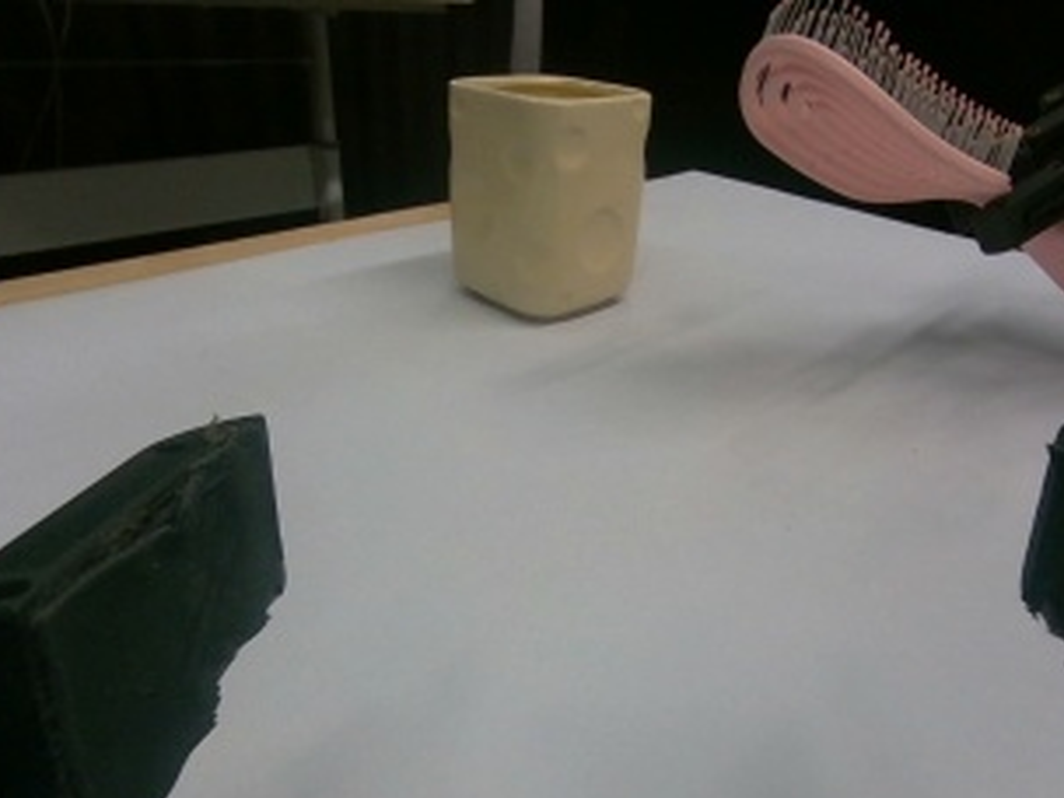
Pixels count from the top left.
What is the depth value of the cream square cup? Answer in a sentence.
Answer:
The photo places the cream square cup at a depth of 345 mm.
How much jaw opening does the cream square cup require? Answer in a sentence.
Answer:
The cream square cup is roughly 96 mm across.
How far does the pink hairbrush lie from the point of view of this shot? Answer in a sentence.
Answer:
The depth of the pink hairbrush is 284 mm.
